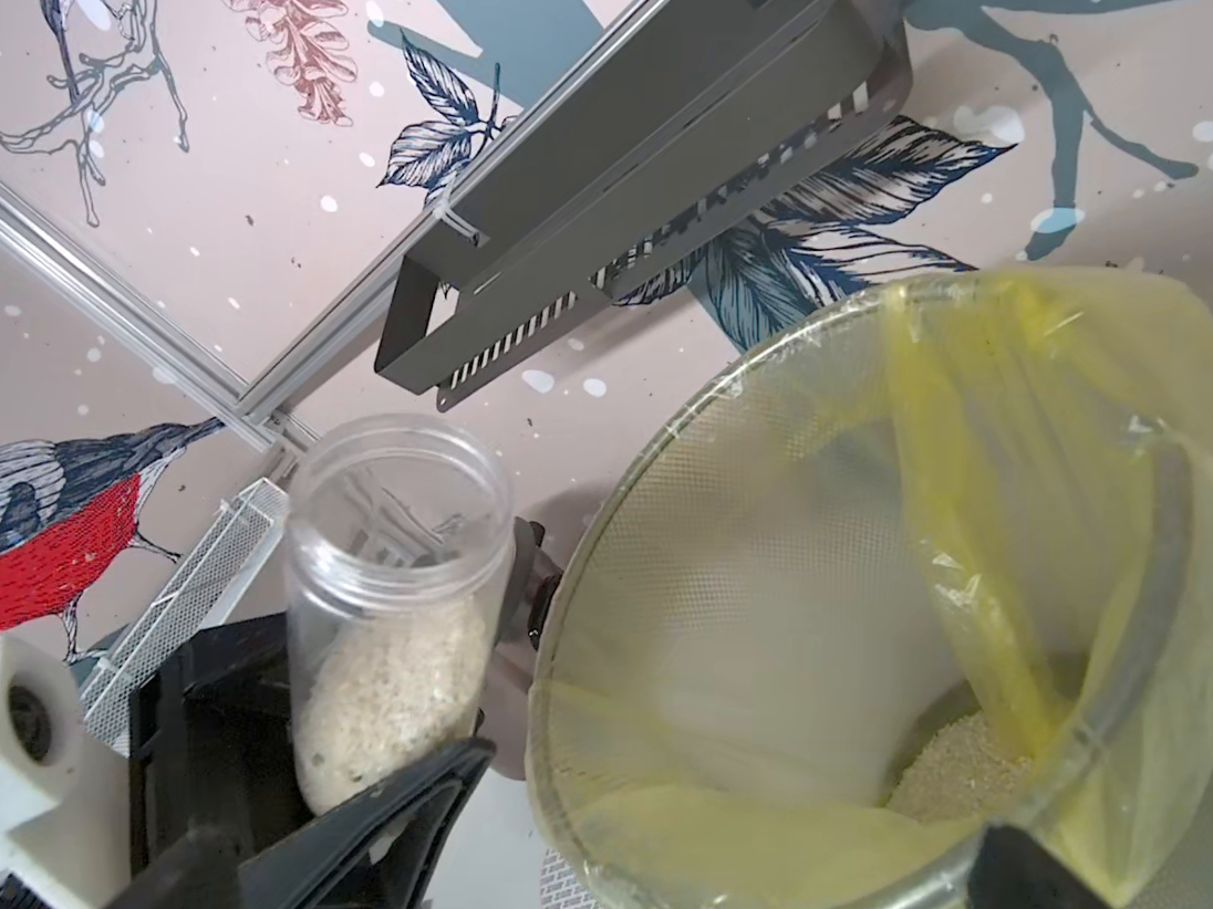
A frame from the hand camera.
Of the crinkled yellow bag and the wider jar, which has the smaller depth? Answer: Going with the wider jar.
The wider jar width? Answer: 2.1 inches, roughly.
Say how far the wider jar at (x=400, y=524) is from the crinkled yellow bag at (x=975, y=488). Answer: approx 11.4 inches
